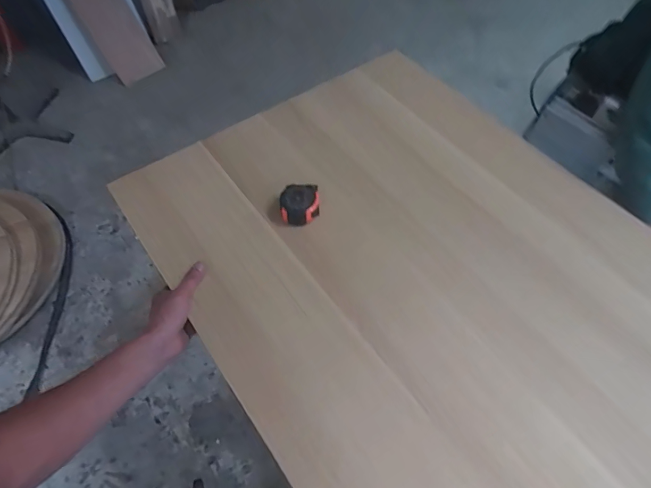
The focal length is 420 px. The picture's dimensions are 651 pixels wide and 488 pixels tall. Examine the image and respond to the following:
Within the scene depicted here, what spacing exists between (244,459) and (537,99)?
1345mm

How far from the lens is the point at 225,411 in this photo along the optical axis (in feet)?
4.492

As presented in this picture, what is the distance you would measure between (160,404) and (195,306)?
949mm

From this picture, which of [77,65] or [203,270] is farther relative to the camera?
[77,65]

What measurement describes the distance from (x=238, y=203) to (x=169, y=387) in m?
0.872

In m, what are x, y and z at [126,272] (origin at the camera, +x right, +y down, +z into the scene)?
(-0.776, 0.113, 1.624)

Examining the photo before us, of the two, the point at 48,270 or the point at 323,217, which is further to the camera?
the point at 48,270

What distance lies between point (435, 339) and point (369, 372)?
19.6cm

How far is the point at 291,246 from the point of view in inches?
27.27

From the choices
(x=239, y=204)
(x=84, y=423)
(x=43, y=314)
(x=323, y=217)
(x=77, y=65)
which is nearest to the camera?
(x=84, y=423)

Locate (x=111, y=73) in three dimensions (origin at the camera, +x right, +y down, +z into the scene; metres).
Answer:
(-1.110, -0.884, 2.157)

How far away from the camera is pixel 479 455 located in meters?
0.629

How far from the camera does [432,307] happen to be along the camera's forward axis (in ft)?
2.468

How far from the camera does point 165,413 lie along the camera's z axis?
1360 mm

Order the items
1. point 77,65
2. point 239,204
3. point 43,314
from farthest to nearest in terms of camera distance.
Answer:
1. point 77,65
2. point 43,314
3. point 239,204

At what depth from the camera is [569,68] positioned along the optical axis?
1.049 m

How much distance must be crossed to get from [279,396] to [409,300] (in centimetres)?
30.0

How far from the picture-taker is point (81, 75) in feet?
6.571

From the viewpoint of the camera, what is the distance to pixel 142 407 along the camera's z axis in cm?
136.0

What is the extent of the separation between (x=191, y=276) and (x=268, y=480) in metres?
0.947

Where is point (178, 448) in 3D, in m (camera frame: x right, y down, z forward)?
(-0.467, 0.651, 1.320)

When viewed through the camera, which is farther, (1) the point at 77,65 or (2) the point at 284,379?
(1) the point at 77,65

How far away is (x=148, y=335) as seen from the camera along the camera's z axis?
1.747ft
